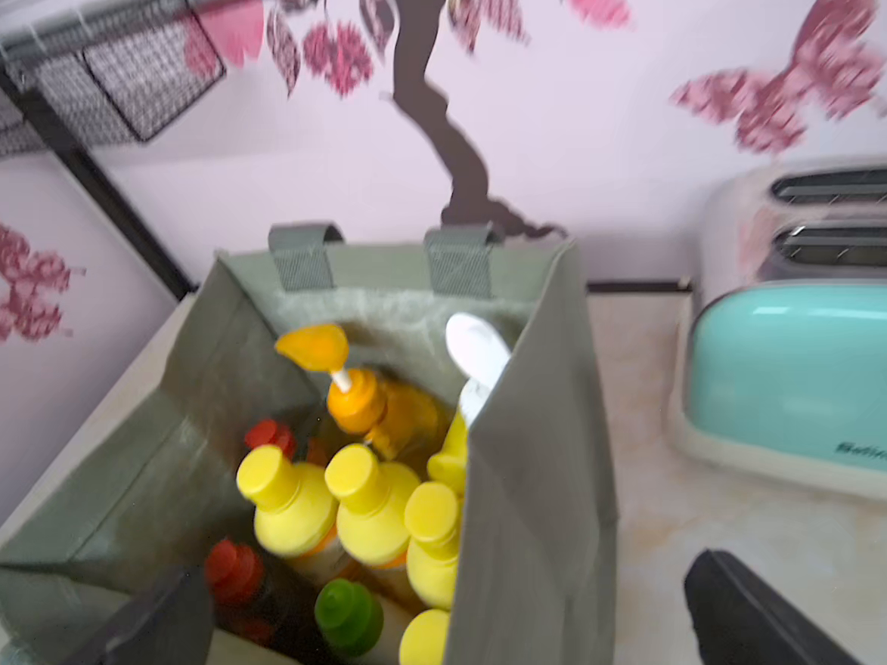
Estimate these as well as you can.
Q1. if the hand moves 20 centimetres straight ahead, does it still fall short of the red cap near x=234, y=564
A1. no

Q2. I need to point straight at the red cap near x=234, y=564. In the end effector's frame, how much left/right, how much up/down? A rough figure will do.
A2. Go 13 centimetres to the left and 19 centimetres down.

